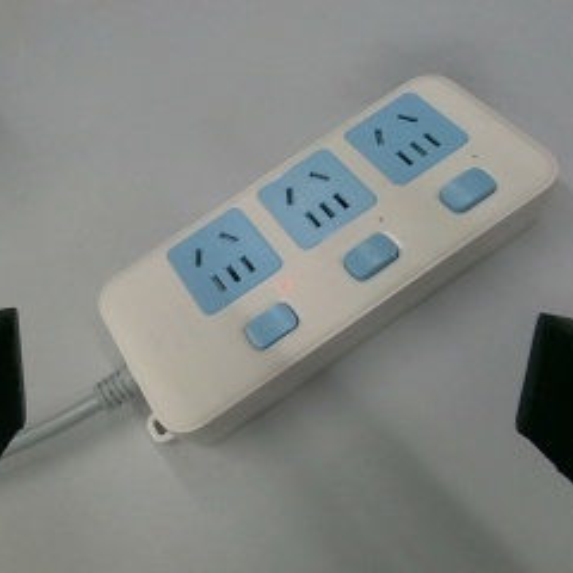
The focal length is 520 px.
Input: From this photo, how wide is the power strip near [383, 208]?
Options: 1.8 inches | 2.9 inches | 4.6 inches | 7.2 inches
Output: 2.9 inches
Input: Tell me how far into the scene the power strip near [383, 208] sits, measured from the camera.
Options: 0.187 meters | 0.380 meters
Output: 0.187 meters
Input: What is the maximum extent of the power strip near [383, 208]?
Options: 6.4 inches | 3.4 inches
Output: 6.4 inches
